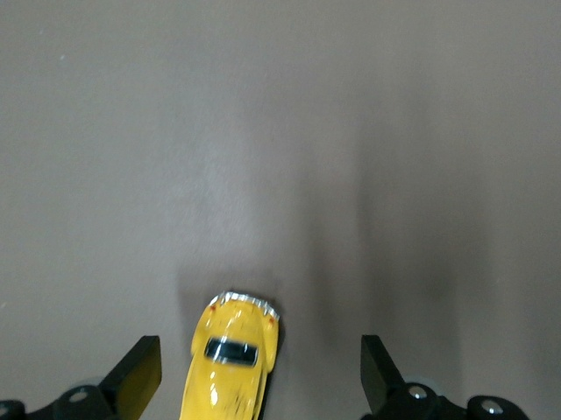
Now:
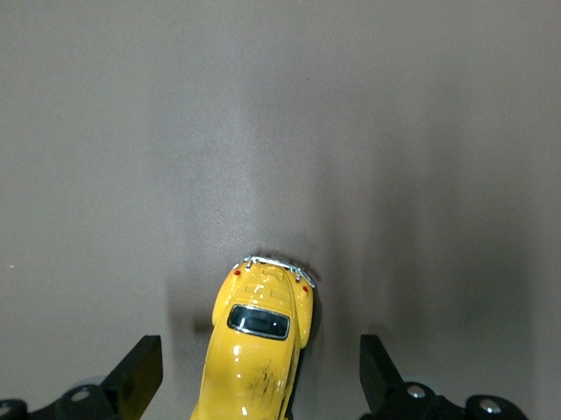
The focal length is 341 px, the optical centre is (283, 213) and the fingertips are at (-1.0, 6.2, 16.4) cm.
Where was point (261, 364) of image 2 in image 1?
[233, 388]
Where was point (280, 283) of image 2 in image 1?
[249, 317]
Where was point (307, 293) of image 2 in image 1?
[272, 325]
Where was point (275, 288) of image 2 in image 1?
[245, 322]
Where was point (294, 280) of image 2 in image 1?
[261, 314]
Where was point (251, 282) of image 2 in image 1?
[224, 317]
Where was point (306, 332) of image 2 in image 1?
[272, 358]
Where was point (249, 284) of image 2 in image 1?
[223, 319]
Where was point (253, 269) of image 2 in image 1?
[226, 306]
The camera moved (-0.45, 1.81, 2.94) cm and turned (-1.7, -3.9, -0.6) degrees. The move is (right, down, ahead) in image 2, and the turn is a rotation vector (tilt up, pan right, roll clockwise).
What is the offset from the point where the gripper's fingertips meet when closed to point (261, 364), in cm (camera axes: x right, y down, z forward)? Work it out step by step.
Same point in image 1: (233, 388)
Lens distortion: small
Corrected for the turn = (233, 388) rotated by (1.7, 3.9, 0.6) degrees = (255, 374)
Parallax in y = 374 - 364 = 10 px
Pixels from centre = 374 - 213 = 161 px
Depth = (focal length · move down - pixels from centre · move ahead) / parallax = (341 · 1.81 - 161 · 2.94) / 10 = (617.21 - 473.34) / 10 = 143.87 / 10 = 14.4 cm
Right of the camera = (x - centre x) · depth / focal length = (261 - 283) · 14.4 / 341 = -0.9 cm
Down from the camera = (y - centre y) · depth / focal length = (364 - 213) · 14.4 / 341 = 6.4 cm
From the fingertips = (right, down, depth) - fingertips = (-0.9, 6.4, 14.4) - (-1.0, 6.2, 16.4) = (0.1, 0.2, -2.0) cm
Is that point where the fingertips would close? yes
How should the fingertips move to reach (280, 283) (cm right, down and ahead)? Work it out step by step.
Same point in image 1: (249, 317)
Lens distortion: small
Corrected for the turn = (249, 317) rotated by (1.7, 3.9, 0.6) degrees = (271, 305)
Parallax in y = 305 - 283 = 22 px
Pixels from centre = 305 - 213 = 92 px
Depth = (focal length · move down - pixels from centre · move ahead) / parallax = (341 · 1.81 - 92 · 2.94) / 22 = (617.21 - 270.48) / 22 = 346.73 / 22 = 15.8 cm
Right of the camera = (x - centre x) · depth / focal length = (280 - 283) · 15.8 / 341 = -0.1 cm
Down from the camera = (y - centre y) · depth / focal length = (283 - 213) · 15.8 / 341 = 3.2 cm
From the fingertips = (right, down, depth) - fingertips = (-0.1, 3.2, 15.8) - (-1.0, 6.2, 16.4) = (0.9, -3.0, -0.6) cm
Is that point where the fingertips would close? no
